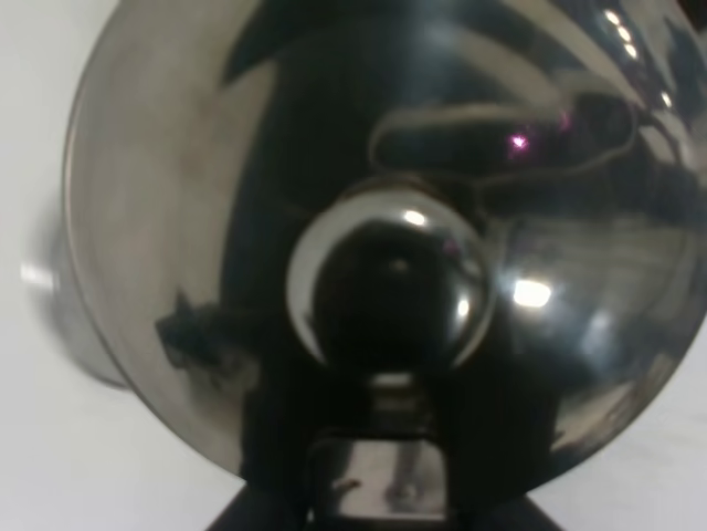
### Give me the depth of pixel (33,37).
30.1 centimeters, roughly.

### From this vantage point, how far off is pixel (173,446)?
I'd estimate 34.6 centimeters.

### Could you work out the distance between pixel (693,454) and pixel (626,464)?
Looks like 2.3 centimeters.

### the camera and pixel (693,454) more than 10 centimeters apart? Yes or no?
yes

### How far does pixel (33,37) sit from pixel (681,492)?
My estimate is 32.1 centimeters.

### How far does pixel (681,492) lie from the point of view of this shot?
It's about 24.1 centimeters away.

